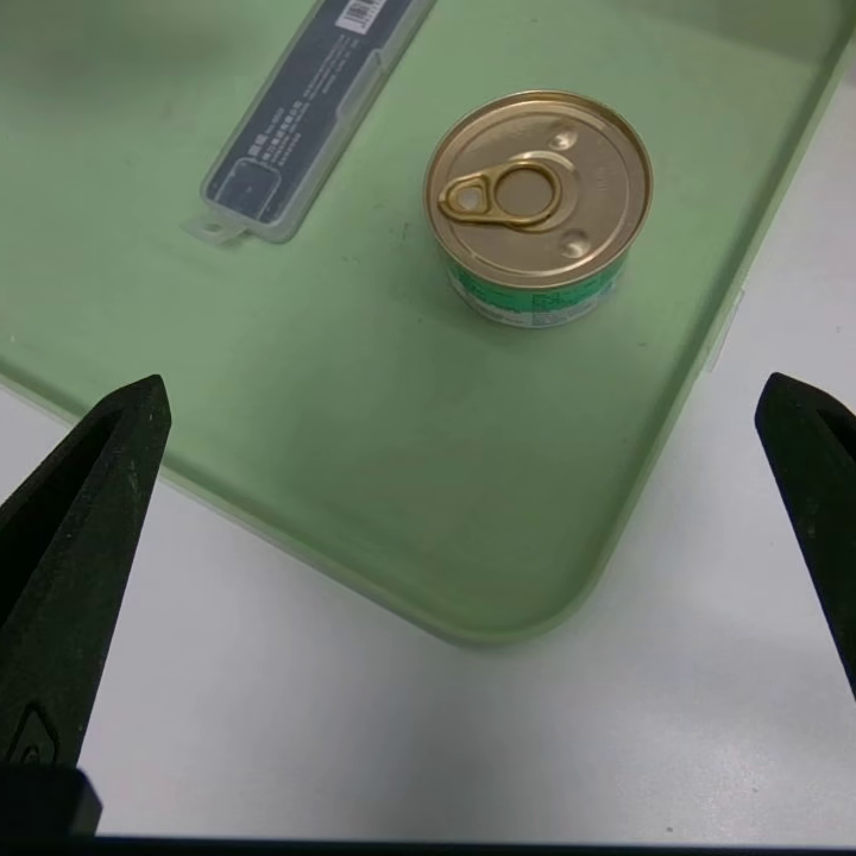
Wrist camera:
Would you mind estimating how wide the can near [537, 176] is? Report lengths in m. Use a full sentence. The real width of the can near [537, 176] is roughly 0.065 meters.
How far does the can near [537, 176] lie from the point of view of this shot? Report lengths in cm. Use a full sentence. The camera is separated from the can near [537, 176] by 23.0 centimeters.
